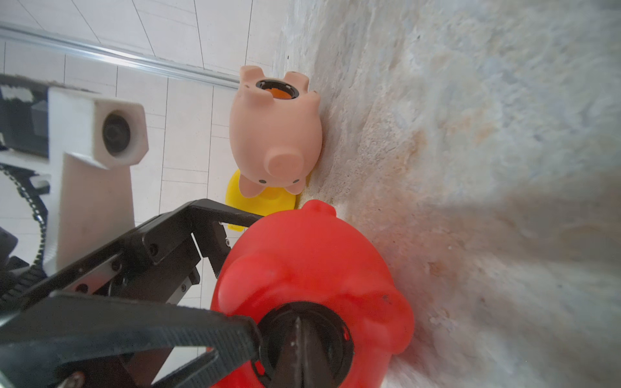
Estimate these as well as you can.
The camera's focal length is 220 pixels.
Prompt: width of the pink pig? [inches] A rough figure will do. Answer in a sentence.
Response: For the pink pig, the width is 4 in.

